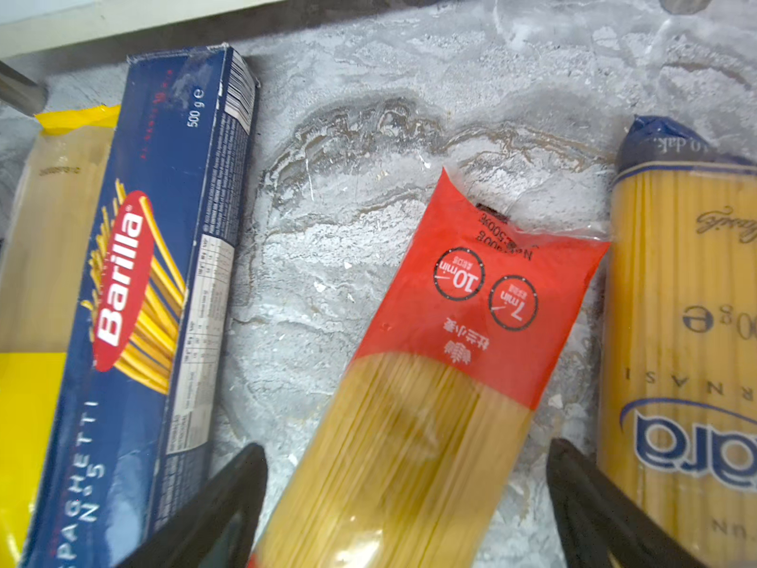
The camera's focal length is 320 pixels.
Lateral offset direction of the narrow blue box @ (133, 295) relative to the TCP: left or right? left
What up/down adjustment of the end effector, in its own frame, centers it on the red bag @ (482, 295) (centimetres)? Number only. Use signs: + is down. -2.4
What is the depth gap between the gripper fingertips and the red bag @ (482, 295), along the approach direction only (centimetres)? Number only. 5.1
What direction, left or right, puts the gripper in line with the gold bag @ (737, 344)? right
